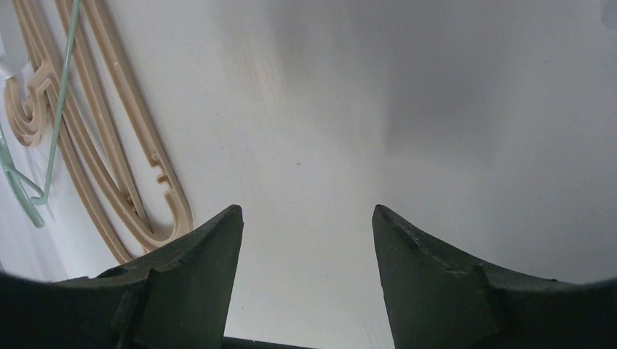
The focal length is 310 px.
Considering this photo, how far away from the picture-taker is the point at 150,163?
26.6cm

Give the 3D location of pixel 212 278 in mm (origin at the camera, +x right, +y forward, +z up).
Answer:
(-32, 102, -34)

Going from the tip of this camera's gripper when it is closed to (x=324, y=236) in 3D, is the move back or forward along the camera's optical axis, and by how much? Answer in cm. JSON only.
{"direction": "forward", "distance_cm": 5.3}

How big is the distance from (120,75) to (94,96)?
0.139 feet

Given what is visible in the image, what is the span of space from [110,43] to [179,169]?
4.56 inches

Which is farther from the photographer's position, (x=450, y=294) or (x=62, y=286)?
(x=450, y=294)

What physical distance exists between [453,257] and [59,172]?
0.442 m

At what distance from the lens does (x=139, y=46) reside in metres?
0.243

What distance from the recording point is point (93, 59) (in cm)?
27.7

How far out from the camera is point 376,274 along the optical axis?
0.625 ft

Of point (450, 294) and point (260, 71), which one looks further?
point (260, 71)

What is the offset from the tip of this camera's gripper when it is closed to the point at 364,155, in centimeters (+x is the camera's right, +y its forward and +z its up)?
(3.1, 2.5, 2.8)

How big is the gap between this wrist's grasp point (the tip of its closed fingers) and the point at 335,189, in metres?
0.044

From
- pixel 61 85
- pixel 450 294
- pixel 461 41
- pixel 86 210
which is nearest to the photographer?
pixel 450 294

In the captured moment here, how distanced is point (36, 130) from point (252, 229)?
308 millimetres

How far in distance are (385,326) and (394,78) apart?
0.492 feet

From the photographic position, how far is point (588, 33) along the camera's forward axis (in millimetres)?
117

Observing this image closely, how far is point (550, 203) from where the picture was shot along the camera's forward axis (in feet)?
0.450

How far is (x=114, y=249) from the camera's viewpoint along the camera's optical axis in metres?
0.334

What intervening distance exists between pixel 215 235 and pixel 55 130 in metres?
0.344

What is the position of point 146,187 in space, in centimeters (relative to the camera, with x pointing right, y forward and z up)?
(-15.0, 28.5, -1.1)

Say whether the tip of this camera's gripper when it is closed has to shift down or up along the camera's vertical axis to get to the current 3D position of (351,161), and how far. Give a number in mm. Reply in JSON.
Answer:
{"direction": "up", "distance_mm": 24}

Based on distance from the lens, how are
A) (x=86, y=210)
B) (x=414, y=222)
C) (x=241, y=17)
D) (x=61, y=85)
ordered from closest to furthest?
(x=414, y=222), (x=241, y=17), (x=61, y=85), (x=86, y=210)

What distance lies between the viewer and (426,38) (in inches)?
5.72

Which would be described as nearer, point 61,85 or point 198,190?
point 198,190

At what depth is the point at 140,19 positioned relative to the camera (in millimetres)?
235

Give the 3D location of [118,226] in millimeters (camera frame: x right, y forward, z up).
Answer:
(-202, 326, -54)
